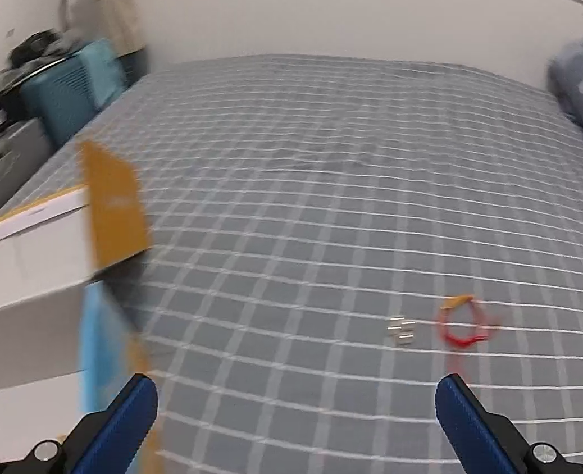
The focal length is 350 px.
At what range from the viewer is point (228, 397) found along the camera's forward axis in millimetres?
283

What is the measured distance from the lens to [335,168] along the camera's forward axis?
597 mm

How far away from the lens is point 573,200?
1.670ft

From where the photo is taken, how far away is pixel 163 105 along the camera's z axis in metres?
0.91

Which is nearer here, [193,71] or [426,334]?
[426,334]

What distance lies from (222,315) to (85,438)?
297 mm

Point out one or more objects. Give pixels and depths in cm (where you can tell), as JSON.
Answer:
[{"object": "grey checked sheet", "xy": [346, 187], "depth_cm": 54.5}, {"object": "red cord bracelet", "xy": [461, 325]}]

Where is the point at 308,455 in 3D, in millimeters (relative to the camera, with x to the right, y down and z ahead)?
(13, 175, 239)

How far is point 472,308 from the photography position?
340mm

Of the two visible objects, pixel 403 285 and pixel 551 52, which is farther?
pixel 551 52

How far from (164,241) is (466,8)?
3.485ft

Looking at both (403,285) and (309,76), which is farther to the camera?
(309,76)

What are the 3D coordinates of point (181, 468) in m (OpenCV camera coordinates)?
(-0.096, 0.192, 0.235)

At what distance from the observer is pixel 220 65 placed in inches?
41.22

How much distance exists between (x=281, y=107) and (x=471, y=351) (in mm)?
717

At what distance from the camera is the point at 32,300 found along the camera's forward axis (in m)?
0.23

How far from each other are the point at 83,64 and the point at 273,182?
0.88 m

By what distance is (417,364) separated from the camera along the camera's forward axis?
29.5cm
